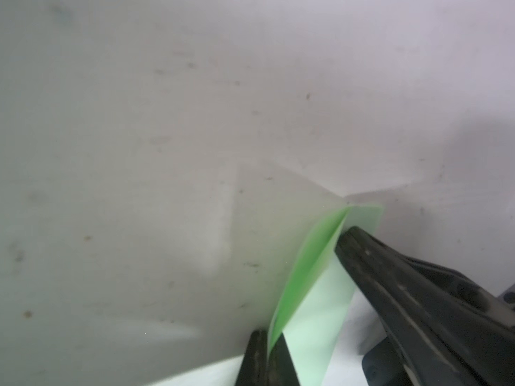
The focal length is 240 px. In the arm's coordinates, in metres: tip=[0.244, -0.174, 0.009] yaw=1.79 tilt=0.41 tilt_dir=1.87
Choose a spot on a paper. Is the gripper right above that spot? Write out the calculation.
Paper: at (316, 328)
Where the gripper would land: (266, 332)
Gap right in the picture ≈ 0.025 m
Gap up in the picture ≈ -0.009 m
Picture right, in the arm's axes = (cos(yaw), sin(yaw)) = (cos(1.79), sin(1.79)) = (-0.217, 0.976)
Picture up, in the arm's axes = (-sin(yaw), cos(yaw)) = (-0.976, -0.217)
Move = gap right * picture right + gap up * picture up = 0.025 * (-0.217, 0.976) + (-0.009) * (-0.976, -0.217) = (0.003, 0.026) m
New position = tip + move = (0.244, -0.174) + (0.003, 0.026) = (0.247, -0.148) m
Distance to move = sqrt(0.003^2 + 0.026^2) = 0.026 m
Lined up (within 0.02 m)? 0.026 >= 0.02, so no
